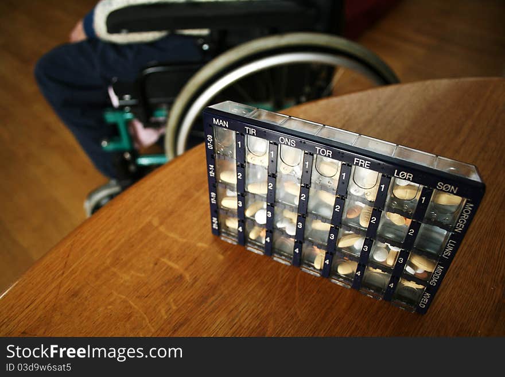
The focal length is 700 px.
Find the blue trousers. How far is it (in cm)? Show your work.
Position in the image: (92, 81)
Edges: (57, 114), (186, 36)
Size in the image = sqrt((186 - 57)**2 + (114 - 36)**2) = 151 px
True size ~ 46.4 cm
Distance from the camera = focal length * true size / size in the image = 700 * 46.4 / 151 = 215.1 cm
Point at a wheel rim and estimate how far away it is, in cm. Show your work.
Position in the image: (259, 67)
Edges: (181, 123), (355, 61)
Size in the image = sqrt((355 - 181)**2 + (123 - 61)**2) = 185 px
True size ~ 47.6 cm
Distance from the camera = focal length * true size / size in the image = 700 * 47.6 / 185 = 180.1 cm
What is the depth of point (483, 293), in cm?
123.9
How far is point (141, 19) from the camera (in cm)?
183.1
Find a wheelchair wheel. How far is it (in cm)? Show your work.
Position in the image: (264, 63)
Edges: (171, 108), (371, 51)
Size in the image = sqrt((371 - 171)**2 + (108 - 51)**2) = 208 px
True size ~ 53.9 cm
Distance from the camera = focal length * true size / size in the image = 700 * 53.9 / 208 = 181.4 cm
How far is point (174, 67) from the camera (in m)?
1.985
